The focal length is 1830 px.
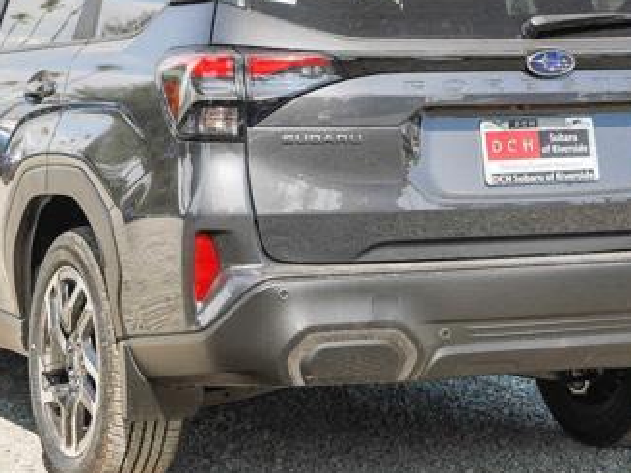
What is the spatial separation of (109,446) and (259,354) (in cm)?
81

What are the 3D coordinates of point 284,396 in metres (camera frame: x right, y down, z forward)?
(-0.11, 0.60, 6.84)

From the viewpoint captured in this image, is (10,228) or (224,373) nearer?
(224,373)

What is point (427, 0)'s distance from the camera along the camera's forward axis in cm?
485

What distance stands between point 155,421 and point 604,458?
1595mm

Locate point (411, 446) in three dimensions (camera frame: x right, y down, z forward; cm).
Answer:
(32, 70, 610)

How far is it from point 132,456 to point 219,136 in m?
1.16

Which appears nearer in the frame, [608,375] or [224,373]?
[224,373]

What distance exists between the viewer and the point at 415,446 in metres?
6.10

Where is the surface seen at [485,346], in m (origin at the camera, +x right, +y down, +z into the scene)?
(0.45, 0.29, 4.82)

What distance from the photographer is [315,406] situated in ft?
21.9

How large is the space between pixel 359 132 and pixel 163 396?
0.98 m

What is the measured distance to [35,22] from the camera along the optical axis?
5.90m

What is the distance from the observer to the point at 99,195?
16.6ft

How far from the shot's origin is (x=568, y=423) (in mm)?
6301

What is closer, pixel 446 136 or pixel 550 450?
pixel 446 136

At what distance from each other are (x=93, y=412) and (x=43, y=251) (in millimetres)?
702

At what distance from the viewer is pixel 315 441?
6183mm

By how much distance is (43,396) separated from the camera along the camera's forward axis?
5696 mm

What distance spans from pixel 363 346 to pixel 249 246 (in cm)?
39

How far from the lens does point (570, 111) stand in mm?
4876
